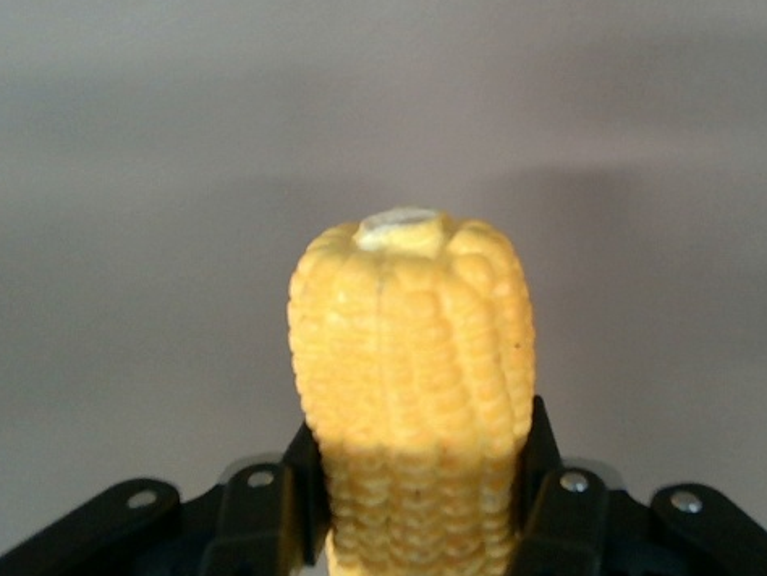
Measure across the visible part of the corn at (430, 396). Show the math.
Actual size ≈ 4.7 cm
Opposite edges: (301, 398), (531, 395)
Apparent size = √((531 − 301)² + (398 − 395)²) = 230 px
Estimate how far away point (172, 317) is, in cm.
25.1
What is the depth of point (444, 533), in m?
0.12
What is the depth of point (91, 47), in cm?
22.0
